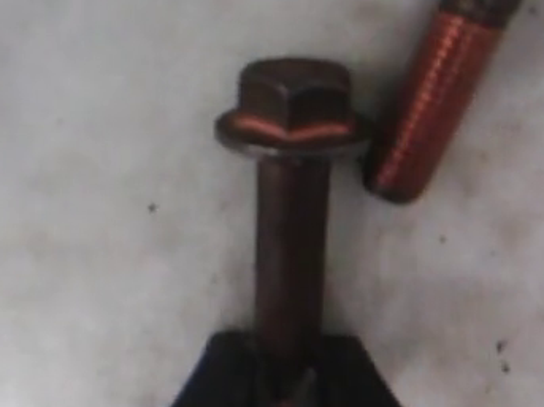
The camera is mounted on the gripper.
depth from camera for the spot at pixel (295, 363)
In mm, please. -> 110 mm.
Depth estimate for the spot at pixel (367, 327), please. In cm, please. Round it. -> The spot at pixel (367, 327) sits about 12 cm away.
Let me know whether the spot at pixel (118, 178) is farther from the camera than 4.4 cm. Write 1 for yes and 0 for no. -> 1
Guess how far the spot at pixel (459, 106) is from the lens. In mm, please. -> I'd say 99 mm.
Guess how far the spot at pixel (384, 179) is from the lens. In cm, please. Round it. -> Close to 10 cm.
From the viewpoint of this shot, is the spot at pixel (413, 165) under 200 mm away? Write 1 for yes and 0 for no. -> 1
